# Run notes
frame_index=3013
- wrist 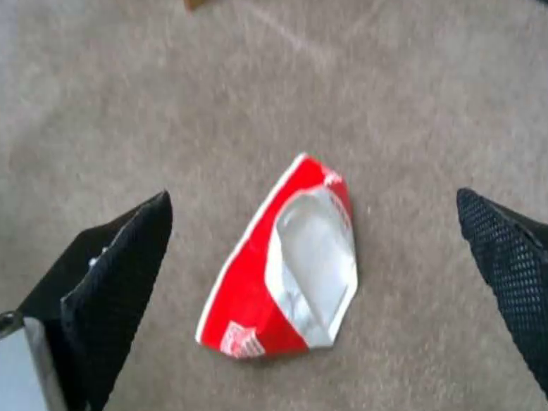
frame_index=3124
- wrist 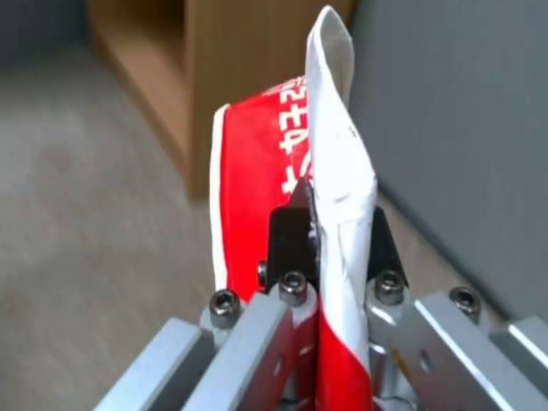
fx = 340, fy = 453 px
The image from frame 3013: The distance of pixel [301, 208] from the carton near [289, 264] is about 3.4 cm.
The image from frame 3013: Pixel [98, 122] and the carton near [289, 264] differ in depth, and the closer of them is the carton near [289, 264].
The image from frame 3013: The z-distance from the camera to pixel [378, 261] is 30.2 cm.
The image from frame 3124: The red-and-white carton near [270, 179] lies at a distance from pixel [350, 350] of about 7.4 cm.
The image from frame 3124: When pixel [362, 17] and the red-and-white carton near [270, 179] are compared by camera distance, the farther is pixel [362, 17].
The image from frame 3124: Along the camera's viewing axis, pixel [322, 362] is 9.5 cm out.
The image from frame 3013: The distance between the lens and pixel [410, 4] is 43.8 cm.
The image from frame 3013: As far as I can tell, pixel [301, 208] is 26.3 cm from the camera.
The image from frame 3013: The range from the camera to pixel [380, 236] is 31.1 cm.
